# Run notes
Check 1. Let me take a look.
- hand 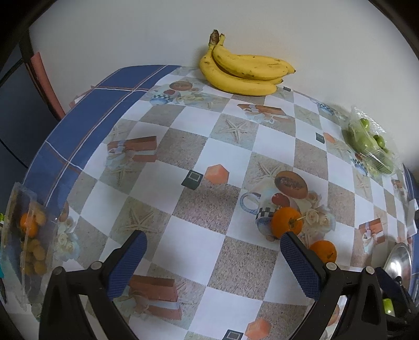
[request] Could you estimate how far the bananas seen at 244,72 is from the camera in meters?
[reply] The bananas seen at 244,72 sits about 0.252 meters away.
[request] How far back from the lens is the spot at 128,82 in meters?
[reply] About 0.329 meters from the camera.
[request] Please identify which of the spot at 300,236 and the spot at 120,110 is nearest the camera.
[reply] Closer: the spot at 300,236
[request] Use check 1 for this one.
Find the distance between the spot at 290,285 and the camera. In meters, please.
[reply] It's about 0.146 meters away.
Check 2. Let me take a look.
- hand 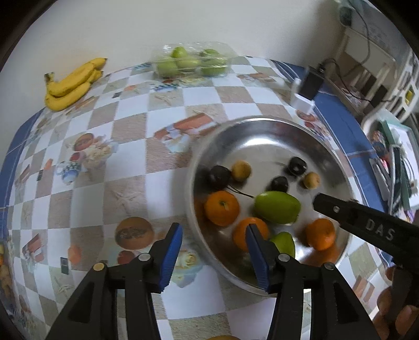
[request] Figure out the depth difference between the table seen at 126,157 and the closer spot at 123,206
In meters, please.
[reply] Approximately 0.028 meters.
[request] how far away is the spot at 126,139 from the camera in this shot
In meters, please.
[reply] Estimated at 0.220 meters.
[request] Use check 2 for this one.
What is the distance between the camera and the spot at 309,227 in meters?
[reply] Somewhere near 0.169 meters.
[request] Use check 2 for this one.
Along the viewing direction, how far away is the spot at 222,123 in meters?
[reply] Estimated at 0.242 meters.
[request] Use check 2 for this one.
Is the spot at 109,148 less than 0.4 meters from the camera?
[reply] yep
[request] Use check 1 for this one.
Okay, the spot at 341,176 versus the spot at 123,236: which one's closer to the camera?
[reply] The spot at 123,236, by the look of it.
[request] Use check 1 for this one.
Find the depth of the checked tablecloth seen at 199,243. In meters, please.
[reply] It's roughly 0.169 meters from the lens.
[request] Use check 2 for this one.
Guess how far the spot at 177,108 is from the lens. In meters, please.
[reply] Looks like 0.251 meters.
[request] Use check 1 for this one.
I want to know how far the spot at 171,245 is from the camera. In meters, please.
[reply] I'd estimate 0.167 meters.
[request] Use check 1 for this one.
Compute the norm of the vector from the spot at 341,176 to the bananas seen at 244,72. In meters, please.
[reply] ~0.264 meters
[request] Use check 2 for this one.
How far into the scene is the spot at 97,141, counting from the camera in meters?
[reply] 0.218 meters, roughly.
